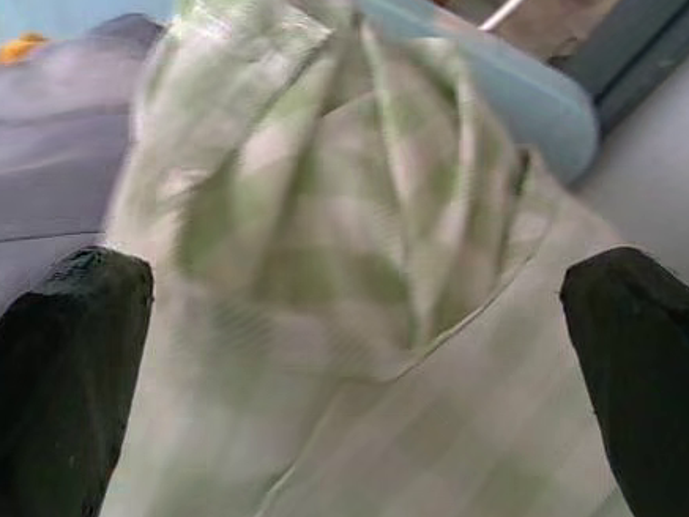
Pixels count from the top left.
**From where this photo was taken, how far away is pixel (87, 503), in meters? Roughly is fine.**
0.08 meters

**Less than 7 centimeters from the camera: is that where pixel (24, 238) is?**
No

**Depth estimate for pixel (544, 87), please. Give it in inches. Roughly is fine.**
12 inches

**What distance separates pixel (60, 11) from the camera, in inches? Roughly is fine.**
12 inches

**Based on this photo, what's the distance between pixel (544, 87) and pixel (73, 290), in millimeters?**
272 millimeters

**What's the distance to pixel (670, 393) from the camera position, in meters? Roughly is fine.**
0.08 meters

